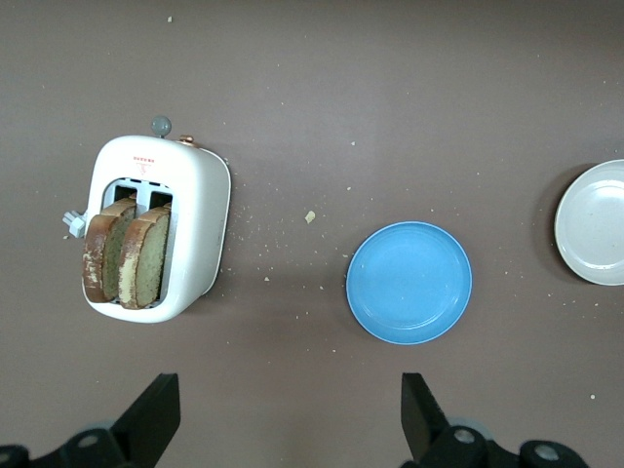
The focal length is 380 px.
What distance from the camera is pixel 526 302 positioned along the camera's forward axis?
62.3 cm

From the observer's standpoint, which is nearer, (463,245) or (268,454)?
(463,245)

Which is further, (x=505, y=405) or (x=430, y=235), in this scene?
(x=505, y=405)

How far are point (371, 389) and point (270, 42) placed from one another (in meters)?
0.580

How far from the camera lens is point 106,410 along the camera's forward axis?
636 mm

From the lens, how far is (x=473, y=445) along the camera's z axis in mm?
99

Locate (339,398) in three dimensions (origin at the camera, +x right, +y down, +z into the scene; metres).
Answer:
(0.042, 0.272, 0.640)

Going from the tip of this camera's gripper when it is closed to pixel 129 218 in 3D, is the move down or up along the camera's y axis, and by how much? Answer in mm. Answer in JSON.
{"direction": "up", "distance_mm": 84}

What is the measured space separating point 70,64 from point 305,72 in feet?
1.163

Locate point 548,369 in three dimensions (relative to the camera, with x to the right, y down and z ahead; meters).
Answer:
(0.397, 0.223, 0.638)

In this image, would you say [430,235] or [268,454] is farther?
[268,454]

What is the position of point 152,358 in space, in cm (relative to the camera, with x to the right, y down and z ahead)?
(-27.1, 20.0, 62.5)

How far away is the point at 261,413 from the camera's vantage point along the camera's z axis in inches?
25.24

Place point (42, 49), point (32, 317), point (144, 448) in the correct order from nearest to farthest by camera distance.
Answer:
point (144, 448)
point (42, 49)
point (32, 317)

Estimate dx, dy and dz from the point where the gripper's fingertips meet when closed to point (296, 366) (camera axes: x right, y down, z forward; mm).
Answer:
(-20, 152, 467)

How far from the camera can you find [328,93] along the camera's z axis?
0.576 m

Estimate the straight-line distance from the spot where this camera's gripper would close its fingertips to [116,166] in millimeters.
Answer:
368

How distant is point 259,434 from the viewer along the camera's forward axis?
0.646 m

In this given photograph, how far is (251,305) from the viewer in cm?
61.7

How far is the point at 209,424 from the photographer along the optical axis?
64.2 cm

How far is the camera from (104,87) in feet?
1.869

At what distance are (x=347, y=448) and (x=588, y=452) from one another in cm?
42.3

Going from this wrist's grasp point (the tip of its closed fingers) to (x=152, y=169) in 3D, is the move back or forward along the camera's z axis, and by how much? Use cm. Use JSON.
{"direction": "forward", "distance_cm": 26.3}

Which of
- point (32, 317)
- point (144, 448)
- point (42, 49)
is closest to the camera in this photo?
point (144, 448)

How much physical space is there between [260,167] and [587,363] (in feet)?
2.096

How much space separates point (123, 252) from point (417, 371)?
1.626ft

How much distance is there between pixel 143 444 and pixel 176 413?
0.092 ft
